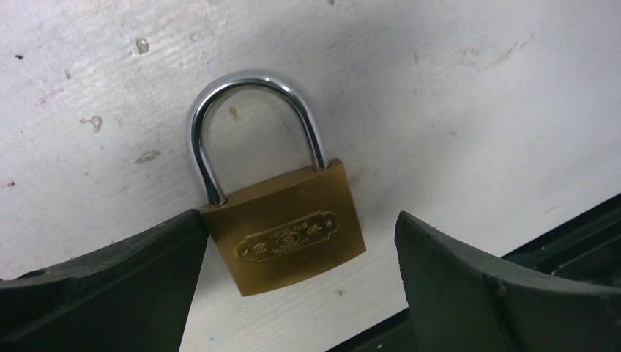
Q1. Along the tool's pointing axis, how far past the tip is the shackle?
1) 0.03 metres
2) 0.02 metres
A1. 1

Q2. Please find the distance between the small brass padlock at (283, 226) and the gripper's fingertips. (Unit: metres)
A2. 0.01 metres.

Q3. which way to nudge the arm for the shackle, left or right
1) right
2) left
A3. 2

